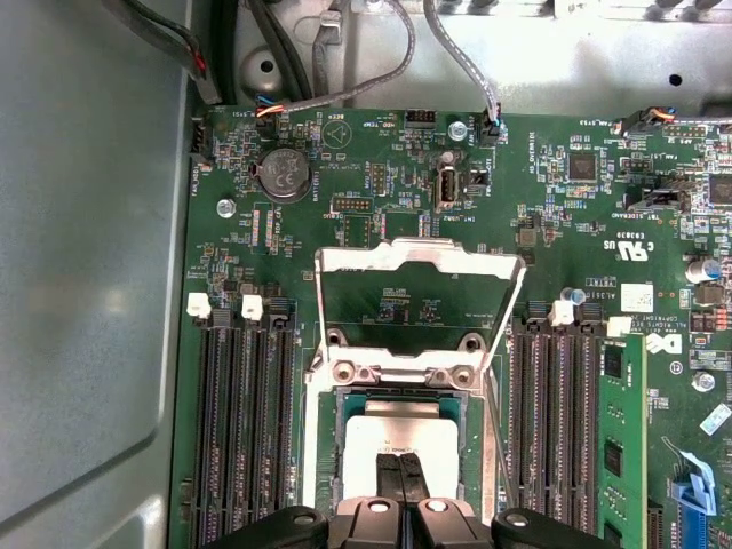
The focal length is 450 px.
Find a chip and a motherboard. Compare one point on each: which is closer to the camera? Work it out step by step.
Chip: at (613, 452), depth ≈ 16.2 cm
Motherboard: at (544, 228), depth ≈ 18.5 cm
Compare the depths: 16.2 < 18.5
Closer: chip
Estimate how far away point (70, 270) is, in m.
0.121
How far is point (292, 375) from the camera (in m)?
0.180
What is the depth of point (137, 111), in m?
0.151
